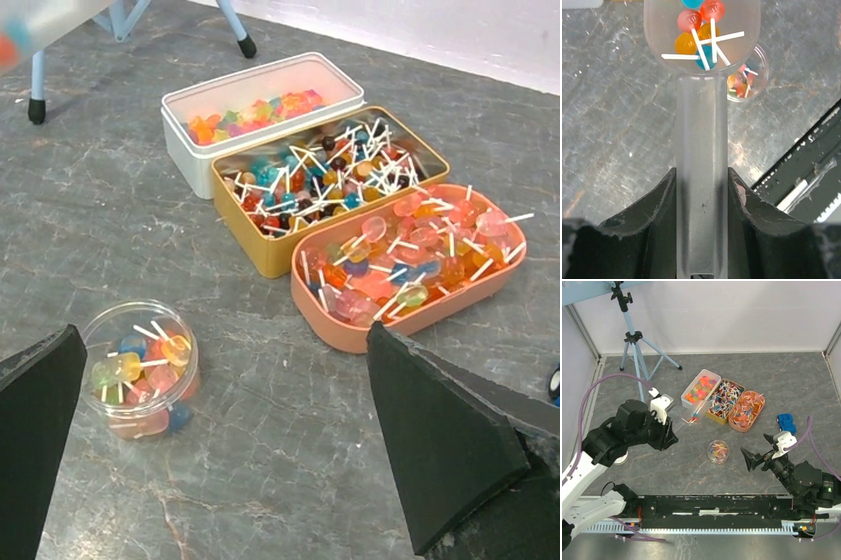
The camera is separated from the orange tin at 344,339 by 37.5 centimeters.
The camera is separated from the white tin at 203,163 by 46.1 centimeters.
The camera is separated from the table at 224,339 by 40.2 centimeters.
